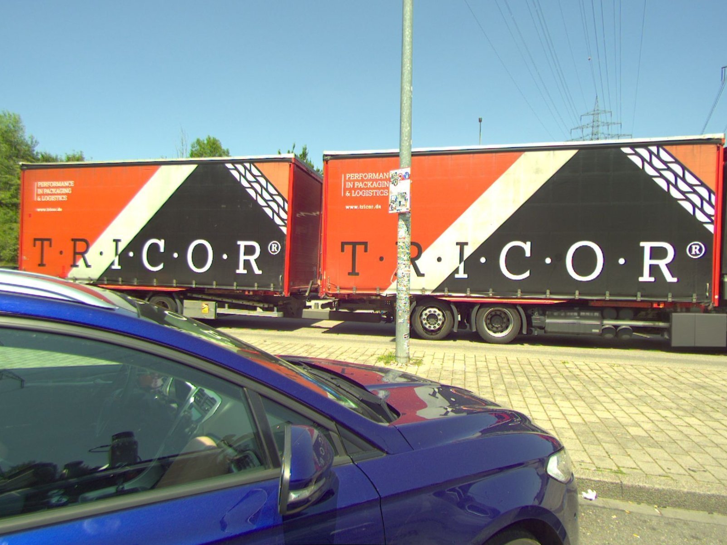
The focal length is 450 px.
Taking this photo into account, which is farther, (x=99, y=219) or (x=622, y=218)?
(x=99, y=219)

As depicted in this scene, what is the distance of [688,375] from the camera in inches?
239

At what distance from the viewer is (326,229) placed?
32.9 feet

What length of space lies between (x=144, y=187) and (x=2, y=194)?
14.4 ft

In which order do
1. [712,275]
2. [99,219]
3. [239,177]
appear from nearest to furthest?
1. [712,275]
2. [239,177]
3. [99,219]

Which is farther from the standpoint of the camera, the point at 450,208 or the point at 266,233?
the point at 266,233

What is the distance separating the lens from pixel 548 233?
9208 mm

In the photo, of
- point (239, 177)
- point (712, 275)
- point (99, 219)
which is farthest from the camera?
point (99, 219)

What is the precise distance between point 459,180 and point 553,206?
6.32 ft

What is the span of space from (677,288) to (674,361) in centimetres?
182

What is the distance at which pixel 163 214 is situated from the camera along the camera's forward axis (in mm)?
10836

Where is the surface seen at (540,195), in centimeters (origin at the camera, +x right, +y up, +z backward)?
(361, 150, -931)

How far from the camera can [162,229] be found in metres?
10.7

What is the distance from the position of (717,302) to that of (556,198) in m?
3.66

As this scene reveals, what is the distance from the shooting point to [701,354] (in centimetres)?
843

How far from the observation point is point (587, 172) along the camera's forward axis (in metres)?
9.14

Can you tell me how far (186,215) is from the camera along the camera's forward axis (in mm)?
10691

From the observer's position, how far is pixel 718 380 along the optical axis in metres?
6.00

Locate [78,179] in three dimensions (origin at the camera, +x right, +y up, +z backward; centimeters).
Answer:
(-737, 231, -1127)

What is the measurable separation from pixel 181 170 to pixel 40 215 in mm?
4254

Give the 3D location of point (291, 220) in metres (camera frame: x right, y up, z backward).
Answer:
(-1.96, 1.35, -11.91)

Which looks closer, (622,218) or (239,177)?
(622,218)

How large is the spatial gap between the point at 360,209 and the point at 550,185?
3.92 metres
